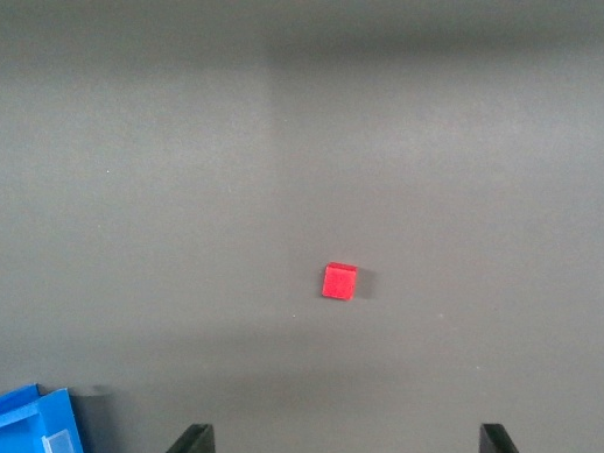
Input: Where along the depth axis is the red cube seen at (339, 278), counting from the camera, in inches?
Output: 21.9 in
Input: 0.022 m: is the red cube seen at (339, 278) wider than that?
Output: yes
